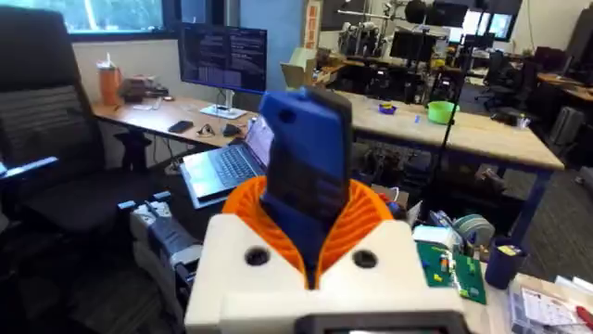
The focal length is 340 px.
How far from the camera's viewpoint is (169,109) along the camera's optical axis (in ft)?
6.738

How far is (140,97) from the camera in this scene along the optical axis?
2.201m

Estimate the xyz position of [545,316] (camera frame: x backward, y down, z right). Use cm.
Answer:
(-69.0, 31.6, 49.9)

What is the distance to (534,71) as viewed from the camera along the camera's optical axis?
18.064 ft

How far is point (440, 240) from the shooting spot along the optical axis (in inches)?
38.07

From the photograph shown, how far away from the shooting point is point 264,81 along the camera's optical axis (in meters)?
1.909

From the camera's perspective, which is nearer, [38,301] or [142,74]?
[38,301]

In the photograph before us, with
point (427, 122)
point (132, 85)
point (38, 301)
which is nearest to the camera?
point (38, 301)

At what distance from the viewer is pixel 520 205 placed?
2037mm

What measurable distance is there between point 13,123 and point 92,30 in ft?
3.010

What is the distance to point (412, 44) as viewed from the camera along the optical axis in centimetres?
490.8

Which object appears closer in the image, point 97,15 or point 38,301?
point 38,301

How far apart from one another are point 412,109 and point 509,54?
589.5 centimetres

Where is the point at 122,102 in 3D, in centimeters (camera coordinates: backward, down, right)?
(-209.9, -36.9, -110.2)

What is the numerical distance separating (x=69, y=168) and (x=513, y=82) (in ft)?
22.857

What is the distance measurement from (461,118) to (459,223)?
173.0 cm

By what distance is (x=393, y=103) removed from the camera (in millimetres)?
2798
